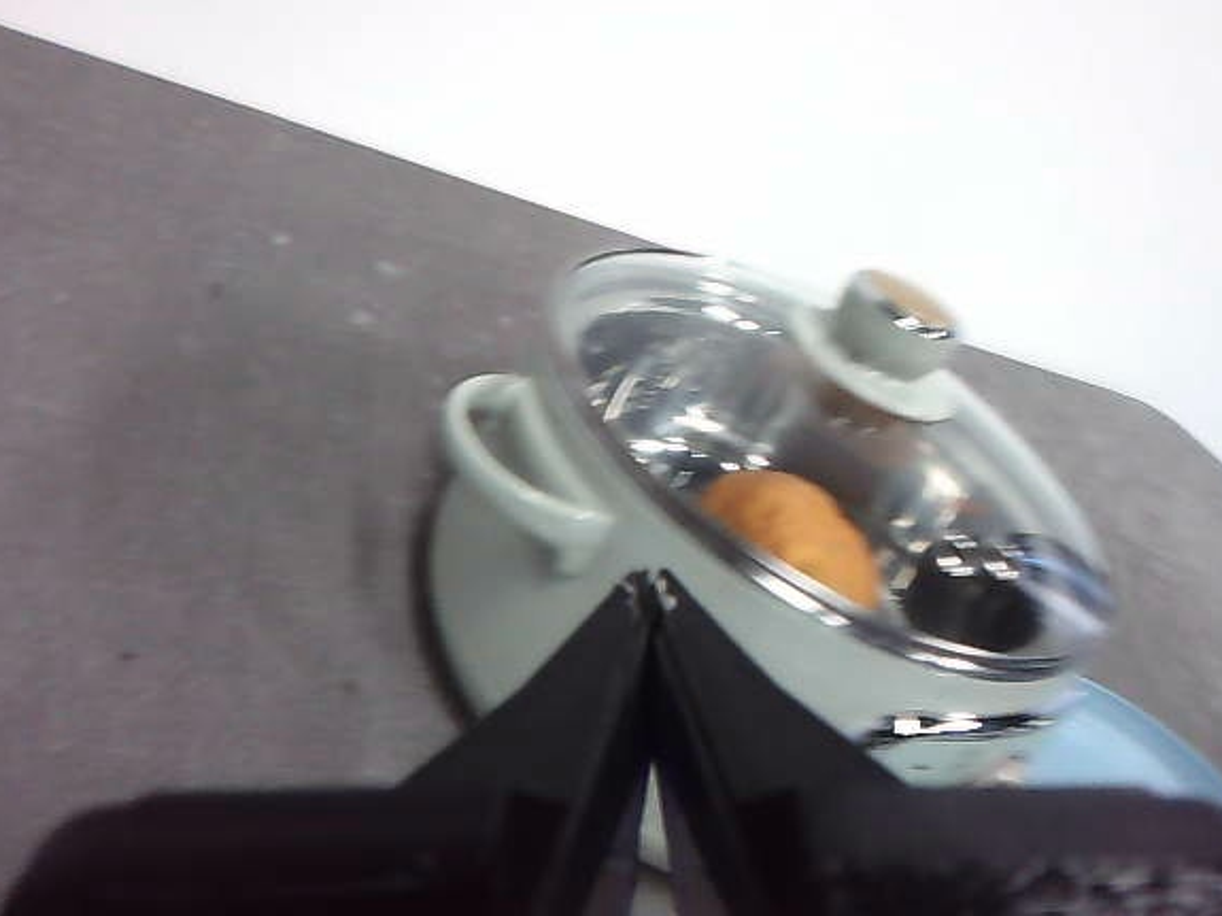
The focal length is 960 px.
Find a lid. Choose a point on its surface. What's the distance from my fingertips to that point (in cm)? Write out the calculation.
Where the fingertips would meet: pixel (648, 602), depth ~ 13.3 cm
Lid: pixel (980, 538), depth ~ 42.1 cm
Forward = object depth - fingertip depth = 42.1 - 13.3 = 28.8 cm
Right of the fingertips ~ 14.4 cm
Down from the fingertips ~ 3.0 cm
Distance = sqrt(forward**2 + right**2 + down**2) = sqrt(28.8**2 + 14.4**2 + 3.0**2) = 32.3 cm
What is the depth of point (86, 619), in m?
0.319
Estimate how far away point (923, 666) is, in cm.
27.4
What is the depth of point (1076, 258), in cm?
99.7
